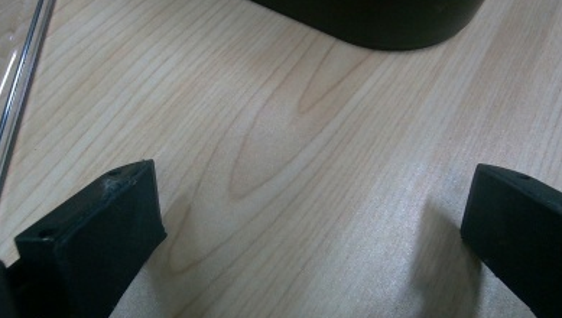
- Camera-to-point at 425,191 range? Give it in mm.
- It's about 100 millimetres away.
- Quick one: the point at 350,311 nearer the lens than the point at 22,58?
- Yes
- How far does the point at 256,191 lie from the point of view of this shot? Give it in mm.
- Estimated at 100 millimetres.
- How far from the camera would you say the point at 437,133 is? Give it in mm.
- Roughly 109 millimetres from the viewpoint.
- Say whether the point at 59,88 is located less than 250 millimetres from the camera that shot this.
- Yes
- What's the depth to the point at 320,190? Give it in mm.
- 101 millimetres.
